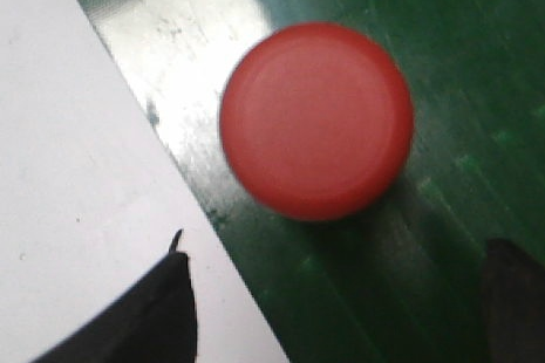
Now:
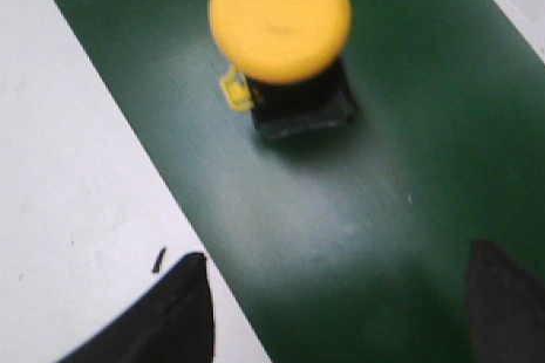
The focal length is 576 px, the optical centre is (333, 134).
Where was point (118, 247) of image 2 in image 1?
[129, 227]
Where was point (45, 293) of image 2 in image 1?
[49, 274]
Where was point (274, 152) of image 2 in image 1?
hidden
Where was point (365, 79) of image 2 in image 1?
[425, 67]
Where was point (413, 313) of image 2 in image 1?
[469, 350]
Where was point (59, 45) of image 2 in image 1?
out of view
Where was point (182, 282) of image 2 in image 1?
on the gripper
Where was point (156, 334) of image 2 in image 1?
on the gripper
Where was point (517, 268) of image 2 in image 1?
on the gripper
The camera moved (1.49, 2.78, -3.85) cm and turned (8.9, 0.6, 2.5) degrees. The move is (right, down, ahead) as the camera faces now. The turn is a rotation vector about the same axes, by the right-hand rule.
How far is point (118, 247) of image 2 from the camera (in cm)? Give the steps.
In image 1: (129, 227)
Lens distortion: small
Without the rotation = (129, 227) rotated by (-8.9, -0.6, -2.5) degrees = (120, 332)
Disparity in y = 332 - 247 = 85 px
Pixels from centre = 332 - 134 = 198 px
Depth = (focal length * move down - pixels from centre * move ahead) / disparity = (576 * 2.78 - 198 * (-3.85)) / 85 = (1601.28 - (-762.3)) / 85 = 2363.58 / 85 = 27.8 cm
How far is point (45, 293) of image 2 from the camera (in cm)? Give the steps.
In image 1: (49, 274)
Lens distortion: small
Without the rotation = (49, 274) rotated by (-8.9, -0.6, -2.5) degrees = (35, 388)
Disparity in y = 388 - 293 = 95 px
Pixels from centre = 388 - 134 = 254 px
Depth = (focal length * move down - pixels from centre * move ahead) / disparity = (576 * 2.78 - 254 * (-3.85)) / 95 = (1601.28 - (-977.9)) / 95 = 2579.18 / 95 = 27.1 cm
